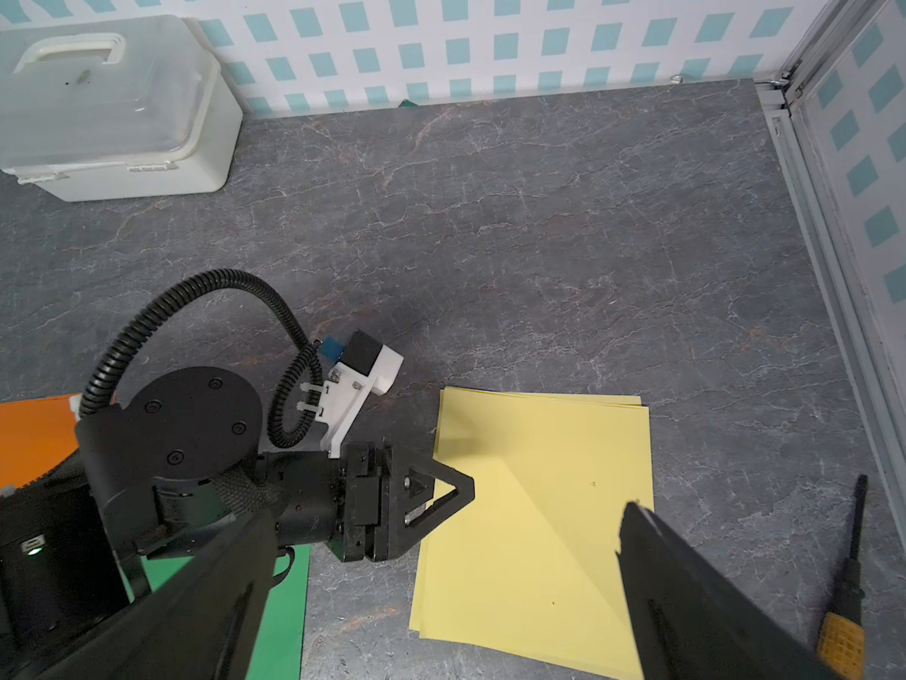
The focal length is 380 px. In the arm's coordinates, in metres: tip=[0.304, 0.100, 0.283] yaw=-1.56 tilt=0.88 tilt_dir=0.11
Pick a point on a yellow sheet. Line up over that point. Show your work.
Yellow sheet: at (517, 586)
Where the gripper would land: (477, 517)
Offset right in the image: about 0.033 m
Offset up in the image: about -0.049 m
Image right, in the arm's axes = (cos(yaw), sin(yaw)) = (cos(-1.56), sin(-1.56)) = (0.011, -1.000)
Image up, in the arm's axes = (-sin(yaw), cos(yaw)) = (1.000, 0.011)
Move = offset right * image right + offset up * image up = 0.033 * (0.011, -1.000) + (-0.049) * (1.000, 0.011) = (-0.049, -0.034) m
Target = tip + move = (0.304, 0.100) + (-0.049, -0.034) = (0.255, 0.066) m
Distance to move = sqrt((-0.049)^2 + (-0.034)^2) = 0.060 m
Already lined up (within 0.02 m)? 0.060 >= 0.02, so no
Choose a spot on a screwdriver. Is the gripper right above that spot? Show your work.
Screwdriver: at (842, 627)
Where the gripper would land: (477, 517)
Offset right in the image: about 0.267 m
Offset up in the image: about -0.066 m
Image right, in the arm's axes = (cos(yaw), sin(yaw)) = (cos(-1.56), sin(-1.56)) = (0.011, -1.000)
Image up, in the arm's axes = (-sin(yaw), cos(yaw)) = (1.000, 0.011)
Move = offset right * image right + offset up * image up = 0.267 * (0.011, -1.000) + (-0.066) * (1.000, 0.011) = (-0.063, -0.268) m
Target = tip + move = (0.304, 0.100) + (-0.063, -0.268) = (0.241, -0.168) m
Distance to move = sqrt((-0.063)^2 + (-0.268)^2) = 0.275 m
Lined up (within 0.02 m)? 0.275 >= 0.02, so no
